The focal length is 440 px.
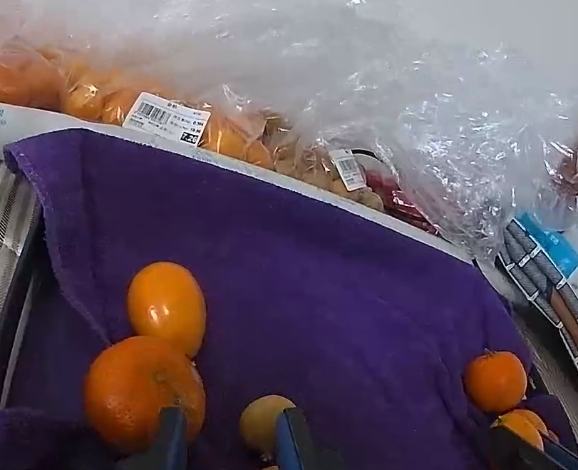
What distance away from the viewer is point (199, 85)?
332 mm

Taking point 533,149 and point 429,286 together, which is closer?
point 429,286

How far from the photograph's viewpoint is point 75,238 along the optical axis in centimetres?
17.2

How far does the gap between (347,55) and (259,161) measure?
0.151 meters

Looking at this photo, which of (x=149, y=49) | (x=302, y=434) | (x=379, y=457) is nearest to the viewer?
(x=302, y=434)

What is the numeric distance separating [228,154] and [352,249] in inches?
4.30

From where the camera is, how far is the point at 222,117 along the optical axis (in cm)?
32.2

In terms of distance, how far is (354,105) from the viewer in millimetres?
384

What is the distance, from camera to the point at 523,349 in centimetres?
29.3

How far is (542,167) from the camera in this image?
35.1 centimetres

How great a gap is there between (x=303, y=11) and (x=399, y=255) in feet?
0.762

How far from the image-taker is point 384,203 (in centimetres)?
40.1

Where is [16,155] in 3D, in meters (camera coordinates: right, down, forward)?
(-0.123, -0.042, 0.173)

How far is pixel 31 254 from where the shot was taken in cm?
14.3

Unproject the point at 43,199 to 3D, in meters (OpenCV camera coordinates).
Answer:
(-0.099, -0.018, 0.159)

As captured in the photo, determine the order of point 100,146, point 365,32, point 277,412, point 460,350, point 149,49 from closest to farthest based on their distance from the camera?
point 277,412 → point 100,146 → point 460,350 → point 149,49 → point 365,32

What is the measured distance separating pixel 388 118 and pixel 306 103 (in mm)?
80

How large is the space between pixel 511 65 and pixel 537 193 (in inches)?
4.95

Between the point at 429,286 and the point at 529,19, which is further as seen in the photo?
the point at 529,19

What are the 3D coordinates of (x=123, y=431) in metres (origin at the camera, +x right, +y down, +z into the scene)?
(-0.049, 0.058, 0.114)

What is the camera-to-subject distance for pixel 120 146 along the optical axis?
224mm

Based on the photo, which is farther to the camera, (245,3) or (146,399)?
(245,3)

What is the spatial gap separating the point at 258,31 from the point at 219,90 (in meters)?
0.072
